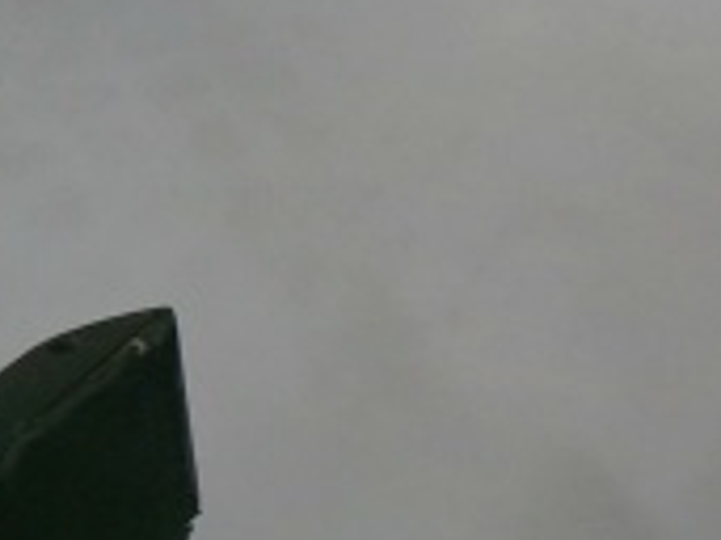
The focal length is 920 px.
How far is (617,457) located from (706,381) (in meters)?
0.02

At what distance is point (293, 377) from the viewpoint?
0.15 metres

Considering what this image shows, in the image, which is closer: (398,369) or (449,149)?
(398,369)

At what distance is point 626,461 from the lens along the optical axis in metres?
0.13

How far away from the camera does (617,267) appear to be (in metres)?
0.15

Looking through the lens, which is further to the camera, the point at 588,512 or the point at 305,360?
the point at 305,360

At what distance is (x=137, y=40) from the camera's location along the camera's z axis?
8.32 inches

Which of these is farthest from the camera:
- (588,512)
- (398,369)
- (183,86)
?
(183,86)

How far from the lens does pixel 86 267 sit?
17.8cm

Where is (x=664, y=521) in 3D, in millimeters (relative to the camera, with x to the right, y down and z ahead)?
(43, 36, 126)

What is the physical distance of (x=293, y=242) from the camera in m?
0.17

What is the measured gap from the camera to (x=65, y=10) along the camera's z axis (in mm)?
222

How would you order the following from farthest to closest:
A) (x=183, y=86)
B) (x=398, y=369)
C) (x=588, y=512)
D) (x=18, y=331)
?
(x=183, y=86), (x=18, y=331), (x=398, y=369), (x=588, y=512)

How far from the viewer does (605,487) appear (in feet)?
0.43

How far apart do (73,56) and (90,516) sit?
15.6cm

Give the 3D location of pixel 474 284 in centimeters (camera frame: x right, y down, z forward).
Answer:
(2.0, 0.3, 15.6)

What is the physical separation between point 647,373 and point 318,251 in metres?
0.06

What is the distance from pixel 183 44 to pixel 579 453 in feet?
0.41

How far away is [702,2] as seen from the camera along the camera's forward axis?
0.594 feet

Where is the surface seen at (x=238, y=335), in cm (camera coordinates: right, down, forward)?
(-1.9, 1.1, 16.2)

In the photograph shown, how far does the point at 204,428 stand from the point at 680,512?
0.248ft

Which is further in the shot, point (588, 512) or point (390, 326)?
point (390, 326)
